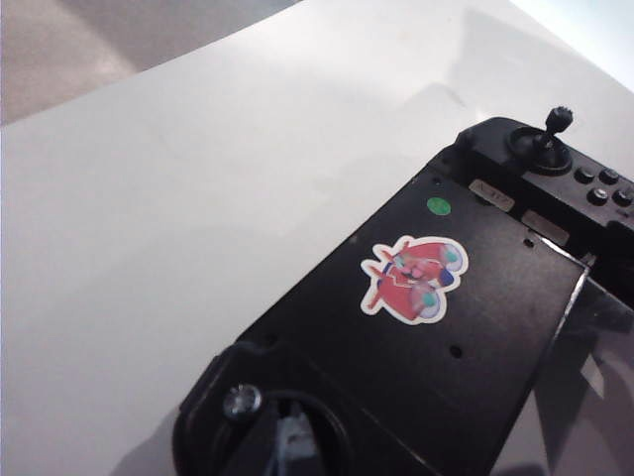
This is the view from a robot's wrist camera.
the spot at (301, 51) or the spot at (145, 460) nearer to camera
spot at (145, 460)
What's the camera depth reading for the spot at (265, 59)? Measure in inches. Number only.
9.7
How far does the spot at (229, 219) lie from the point of view of this shot? Measure in inches. Number only.
7.3
What distance separates the spot at (458, 314) from the camera? Measure in inches. Number only.
6.2
